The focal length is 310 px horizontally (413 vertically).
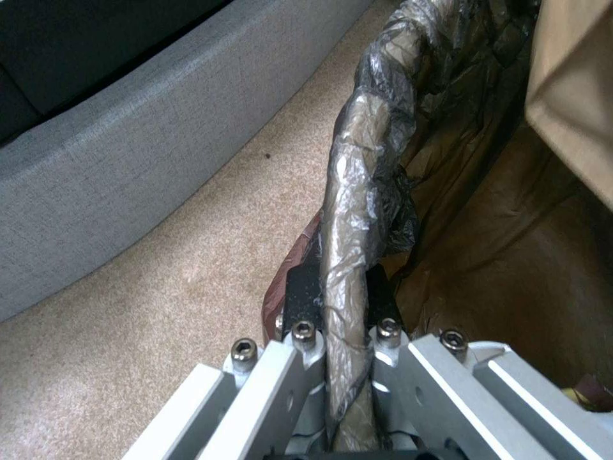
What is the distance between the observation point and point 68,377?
16.12 inches

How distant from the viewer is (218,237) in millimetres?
464

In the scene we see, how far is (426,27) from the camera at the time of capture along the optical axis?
0.142m

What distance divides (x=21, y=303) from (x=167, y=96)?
0.306 m

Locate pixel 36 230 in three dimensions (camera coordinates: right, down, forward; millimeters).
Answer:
(-335, -2, 385)

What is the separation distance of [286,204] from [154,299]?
8.48 inches

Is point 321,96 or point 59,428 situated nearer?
point 59,428

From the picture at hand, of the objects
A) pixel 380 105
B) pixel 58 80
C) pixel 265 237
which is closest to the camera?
pixel 380 105

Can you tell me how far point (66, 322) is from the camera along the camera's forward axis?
1.441 feet

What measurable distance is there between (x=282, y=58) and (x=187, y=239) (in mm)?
262

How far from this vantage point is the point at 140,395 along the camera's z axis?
39.5 cm

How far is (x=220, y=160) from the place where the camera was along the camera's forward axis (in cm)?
50.4

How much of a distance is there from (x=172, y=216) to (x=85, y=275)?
14.0 centimetres

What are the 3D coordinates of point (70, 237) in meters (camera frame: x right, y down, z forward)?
(-0.315, 0.005, 0.415)

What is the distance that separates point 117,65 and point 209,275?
22.5 cm

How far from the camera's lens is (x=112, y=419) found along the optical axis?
38.8 cm

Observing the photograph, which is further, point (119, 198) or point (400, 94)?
point (119, 198)

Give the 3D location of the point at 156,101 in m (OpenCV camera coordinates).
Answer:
(-0.185, -0.122, 0.385)

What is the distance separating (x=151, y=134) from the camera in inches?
15.79

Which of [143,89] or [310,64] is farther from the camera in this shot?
[310,64]

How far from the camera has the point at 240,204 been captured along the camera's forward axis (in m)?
0.483

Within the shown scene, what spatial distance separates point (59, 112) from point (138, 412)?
28.4cm

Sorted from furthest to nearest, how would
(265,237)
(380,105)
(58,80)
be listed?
(265,237) > (58,80) > (380,105)
